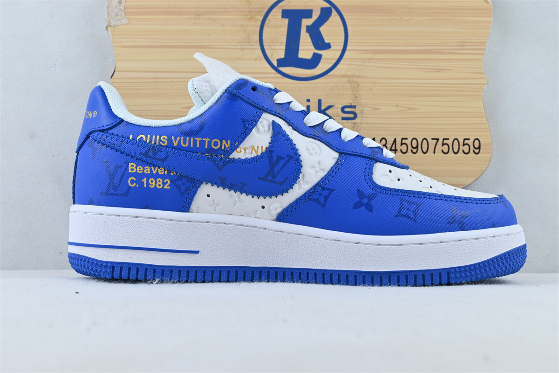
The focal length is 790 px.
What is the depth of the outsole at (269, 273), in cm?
52.1
